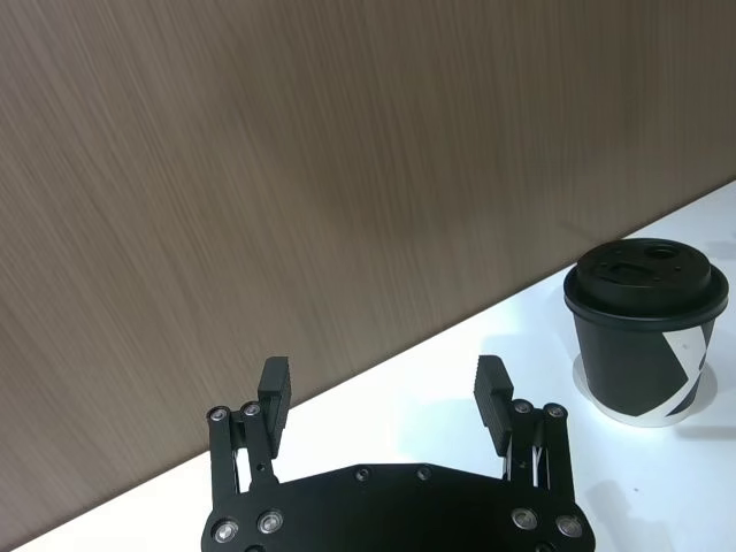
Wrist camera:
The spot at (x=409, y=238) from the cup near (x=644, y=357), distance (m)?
roughly 0.218 m
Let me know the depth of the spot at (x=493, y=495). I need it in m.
roughly 0.125 m
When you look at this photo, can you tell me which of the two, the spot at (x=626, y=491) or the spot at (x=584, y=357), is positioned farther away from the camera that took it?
the spot at (x=584, y=357)
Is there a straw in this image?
no
